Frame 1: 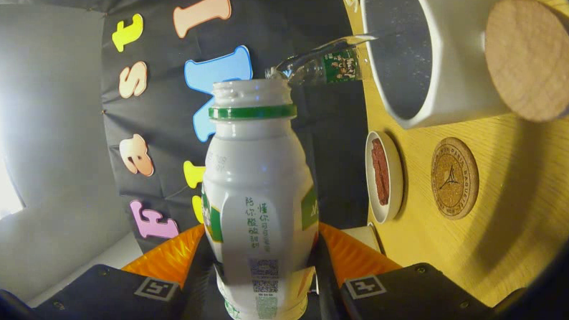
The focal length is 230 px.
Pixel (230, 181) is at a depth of 9.2 centimeters.
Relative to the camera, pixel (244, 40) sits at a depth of 62.7 centimeters.
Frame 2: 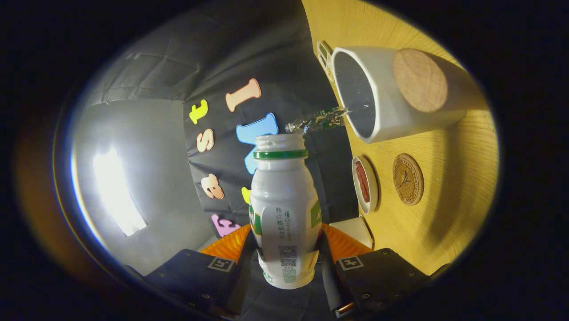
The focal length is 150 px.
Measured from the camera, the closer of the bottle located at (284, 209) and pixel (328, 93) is the bottle located at (284, 209).
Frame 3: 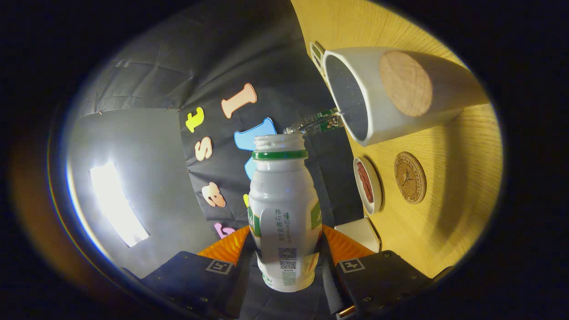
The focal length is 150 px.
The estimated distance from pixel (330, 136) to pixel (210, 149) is 70.4 centimeters.
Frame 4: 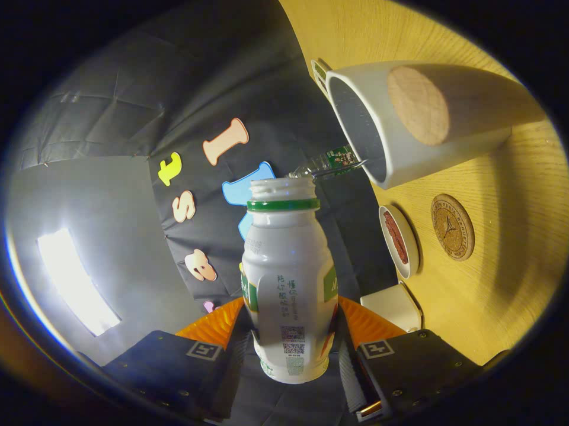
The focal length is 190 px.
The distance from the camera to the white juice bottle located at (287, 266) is 8.8 centimeters.
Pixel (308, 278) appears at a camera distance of 8.8 centimeters.
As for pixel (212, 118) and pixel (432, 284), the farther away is pixel (212, 118).
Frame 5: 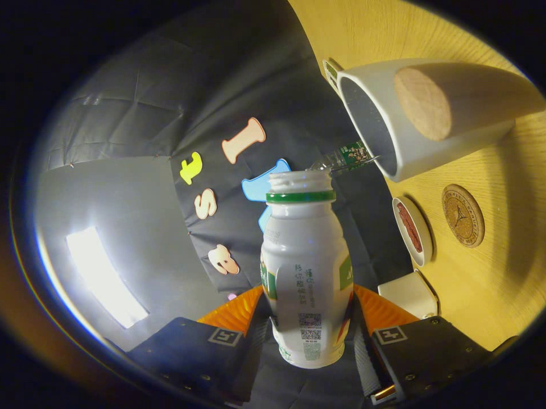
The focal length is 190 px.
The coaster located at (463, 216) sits 12.5 centimeters from the camera.
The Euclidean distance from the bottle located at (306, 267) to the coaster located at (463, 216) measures 19.7 centimeters.
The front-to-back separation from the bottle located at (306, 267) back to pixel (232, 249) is 83.6 centimeters.
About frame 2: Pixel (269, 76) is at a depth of 63.6 centimeters.
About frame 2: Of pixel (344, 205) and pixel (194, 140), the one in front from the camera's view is pixel (344, 205).
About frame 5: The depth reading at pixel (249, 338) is 7.0 centimeters.
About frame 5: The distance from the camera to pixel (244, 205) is 85.2 centimeters.
